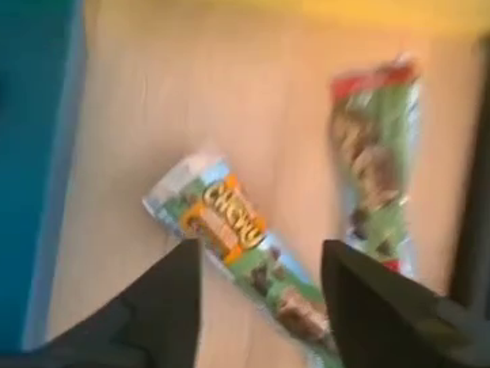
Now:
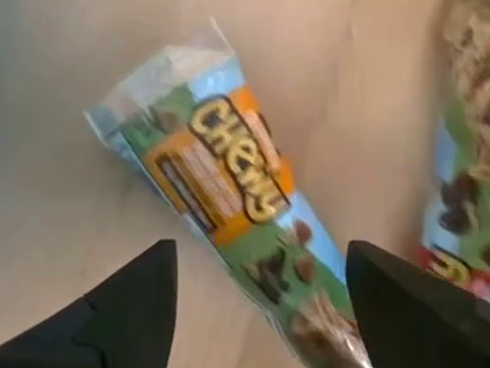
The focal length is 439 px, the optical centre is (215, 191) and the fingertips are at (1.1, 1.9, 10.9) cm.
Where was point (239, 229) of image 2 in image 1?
[237, 255]
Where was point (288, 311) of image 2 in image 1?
[273, 299]
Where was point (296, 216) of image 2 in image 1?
[270, 242]
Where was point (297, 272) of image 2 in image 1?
[275, 275]
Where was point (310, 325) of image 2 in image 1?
[287, 305]
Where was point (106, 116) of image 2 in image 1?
[155, 199]
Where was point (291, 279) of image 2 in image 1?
[272, 279]
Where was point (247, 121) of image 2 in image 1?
[235, 192]
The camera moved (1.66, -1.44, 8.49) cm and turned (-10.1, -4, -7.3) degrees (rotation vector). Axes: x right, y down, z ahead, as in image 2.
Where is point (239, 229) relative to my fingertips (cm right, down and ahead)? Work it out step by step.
Same point in image 1: (237, 255)
Lens distortion: small
Without the rotation = (237, 255) rotated by (10.1, 4, 7.3) degrees = (264, 182)
Disparity in y = 182 - 229 = -47 px
Pixels from centre = 182 - 191 = -9 px
Depth = (focal length * move down - pixels from centre * move ahead) / disparity = (439 * (-1.44) - (-9) * 8.49) / (-47) = (-632.16 - (-76.41)) / (-47) = -555.75 / (-47) = 11.8 cm
Right of the camera = (x - centre x) * depth / focal length = (239 - 215) * 11.8 / 439 = 0.6 cm
Down from the camera = (y - centre y) * depth / focal length = (229 - 191) * 11.8 / 439 = 1.0 cm
From the fingertips = (right, down, depth) - fingertips = (0.6, 1.0, 11.8) - (1.1, 1.9, 10.9) = (-0.5, -0.9, 0.9) cm
Would closing now pinch that exact spot? maybe
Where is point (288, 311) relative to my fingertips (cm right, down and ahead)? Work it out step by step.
Same point in image 1: (273, 299)
Lens distortion: small
Without the rotation = (273, 299) rotated by (10.1, 4, 7.3) degrees = (293, 229)
Disparity in y = 229 - 311 = -82 px
Pixels from centre = 229 - 191 = 38 px
Depth = (focal length * move down - pixels from centre * move ahead) / disparity = (439 * (-1.44) - 38 * 8.49) / (-82) = (-632.16 - 322.62) / (-82) = -954.78 / (-82) = 11.6 cm
Right of the camera = (x - centre x) * depth / focal length = (288 - 215) * 11.6 / 439 = 1.9 cm
Down from the camera = (y - centre y) * depth / focal length = (311 - 191) * 11.6 / 439 = 3.2 cm
From the fingertips = (right, down, depth) - fingertips = (1.9, 3.2, 11.6) - (1.1, 1.9, 10.9) = (0.8, 1.3, 0.7) cm
Would closing now pinch that exact spot? maybe
